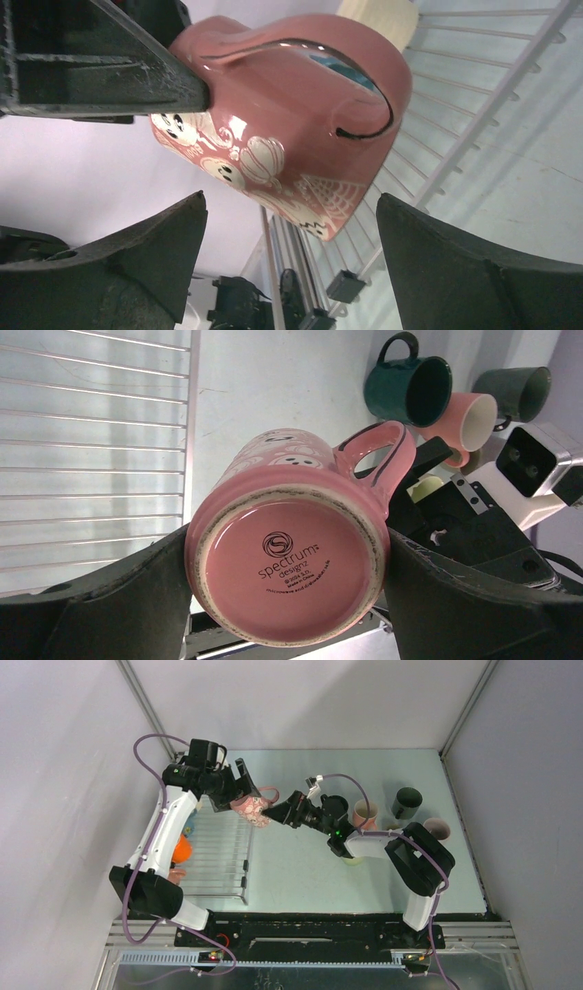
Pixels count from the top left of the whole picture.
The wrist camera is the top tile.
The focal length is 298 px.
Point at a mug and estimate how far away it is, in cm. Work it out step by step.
Location: (288, 131)
Edges: (179, 34), (386, 156)
Apparent span = √((386 − 179)² + (156 − 34)²) = 240 px
Physical span ≈ 11.4 cm
Distance from the camera = focal length × physical span / apparent span = 298 × 11.4 / 240 = 14.2 cm
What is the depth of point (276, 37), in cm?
10.9
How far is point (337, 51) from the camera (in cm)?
10.0
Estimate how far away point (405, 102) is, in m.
0.107
